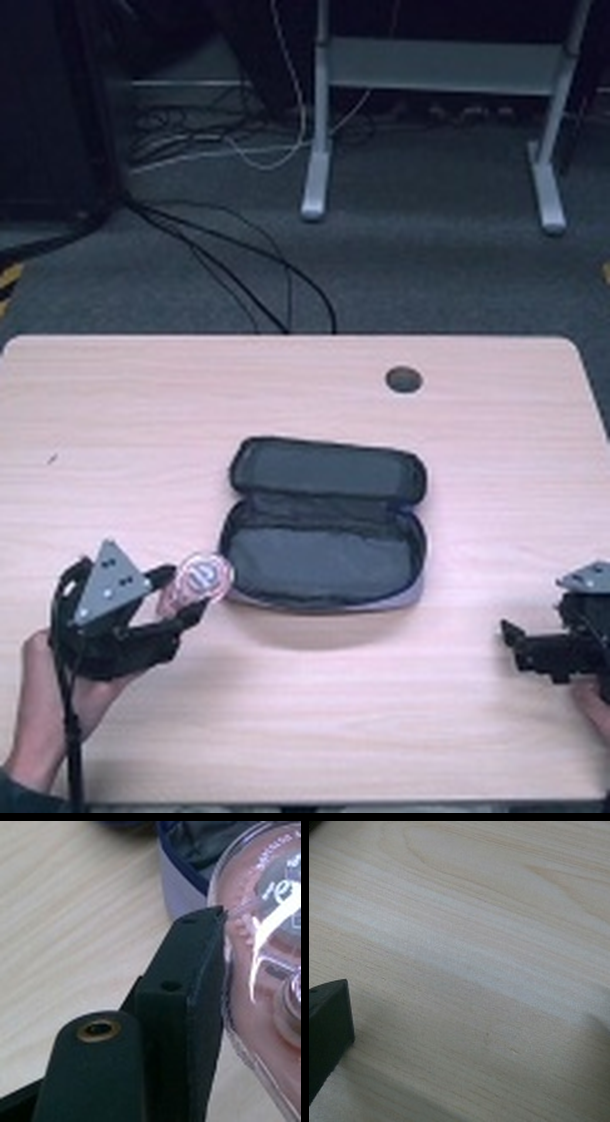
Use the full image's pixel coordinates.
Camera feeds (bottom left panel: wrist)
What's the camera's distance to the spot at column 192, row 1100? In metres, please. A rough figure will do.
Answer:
0.08 m
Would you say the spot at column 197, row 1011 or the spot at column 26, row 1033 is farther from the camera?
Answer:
the spot at column 26, row 1033
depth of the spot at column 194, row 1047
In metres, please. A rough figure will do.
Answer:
0.07 m
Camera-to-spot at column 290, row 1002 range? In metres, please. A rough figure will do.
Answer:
0.09 m
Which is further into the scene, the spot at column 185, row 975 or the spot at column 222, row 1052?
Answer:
the spot at column 222, row 1052
